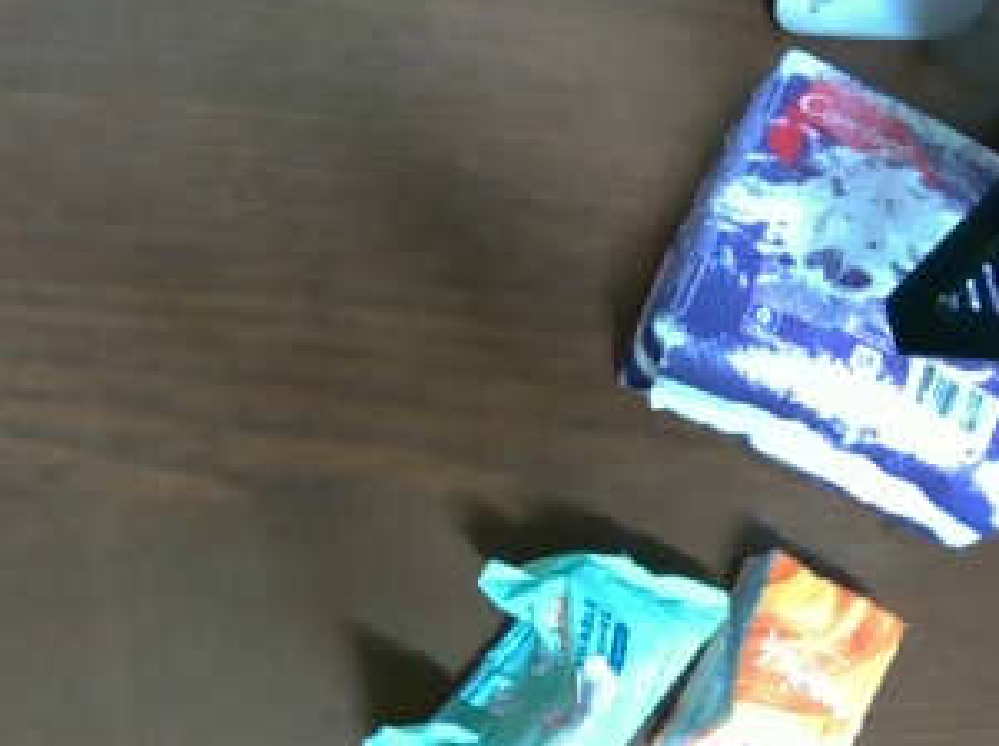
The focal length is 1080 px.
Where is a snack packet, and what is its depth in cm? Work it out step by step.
Pixel: (761, 731)
Endpoints: (707, 653), (858, 730)
Apparent size = √((858 − 707)² + (730 − 653)²) = 169 px
Physical size ≈ 5.2 cm
Depth = focal length × physical size ÷ apparent size = 1080 × 5.2 ÷ 169 = 33.2 cm
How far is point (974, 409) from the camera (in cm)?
33.4
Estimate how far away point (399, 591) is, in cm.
33.9
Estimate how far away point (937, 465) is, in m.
0.333
